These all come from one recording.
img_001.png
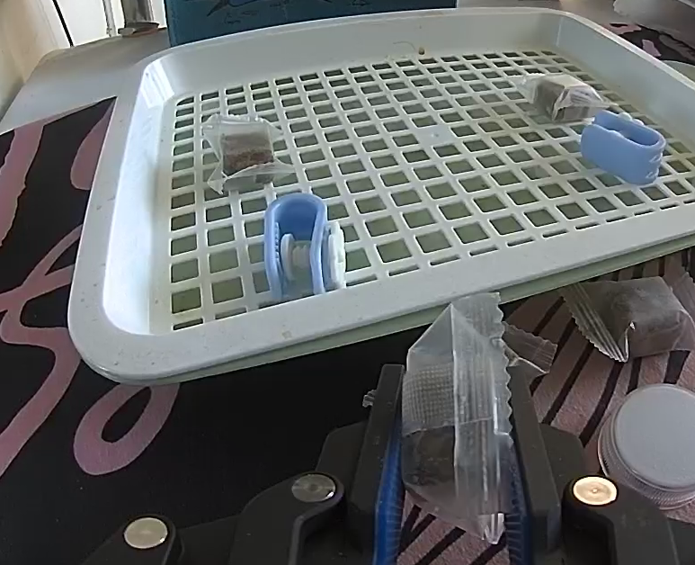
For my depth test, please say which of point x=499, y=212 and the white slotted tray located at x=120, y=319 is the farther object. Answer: point x=499, y=212
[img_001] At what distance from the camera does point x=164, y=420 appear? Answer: 17.1 centimeters
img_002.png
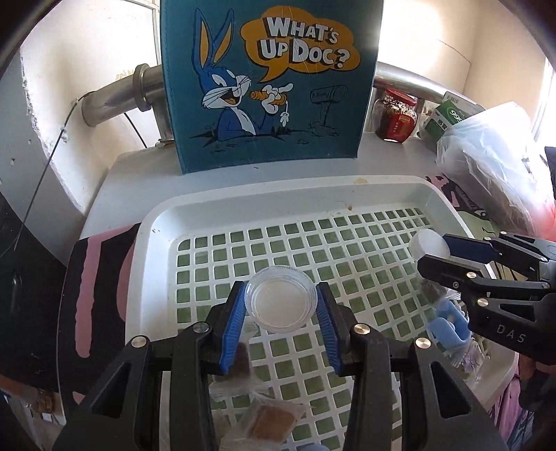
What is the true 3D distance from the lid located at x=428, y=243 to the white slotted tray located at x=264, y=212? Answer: 14.2 centimeters
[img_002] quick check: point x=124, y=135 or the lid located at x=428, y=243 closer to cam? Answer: the lid located at x=428, y=243
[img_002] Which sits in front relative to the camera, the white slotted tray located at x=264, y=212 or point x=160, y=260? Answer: point x=160, y=260
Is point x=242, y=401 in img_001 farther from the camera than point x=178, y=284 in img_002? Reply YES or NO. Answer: YES
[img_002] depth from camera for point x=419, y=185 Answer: 20.6 centimeters
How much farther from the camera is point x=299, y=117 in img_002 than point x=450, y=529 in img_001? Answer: 10.7 centimeters
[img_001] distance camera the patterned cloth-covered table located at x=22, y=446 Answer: 16.3 centimeters
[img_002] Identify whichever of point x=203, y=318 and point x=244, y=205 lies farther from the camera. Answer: point x=244, y=205
